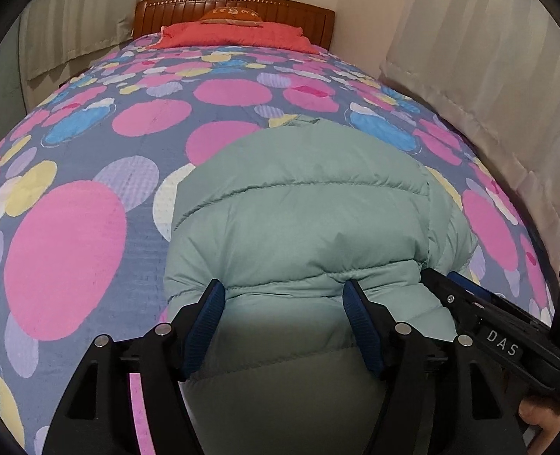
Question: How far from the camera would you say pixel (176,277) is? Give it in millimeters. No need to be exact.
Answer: ~116 mm.

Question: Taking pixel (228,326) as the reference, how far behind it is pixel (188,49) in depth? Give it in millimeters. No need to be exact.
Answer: ~664 mm.

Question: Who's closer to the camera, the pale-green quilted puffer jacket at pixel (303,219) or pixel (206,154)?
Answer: The pale-green quilted puffer jacket at pixel (303,219).

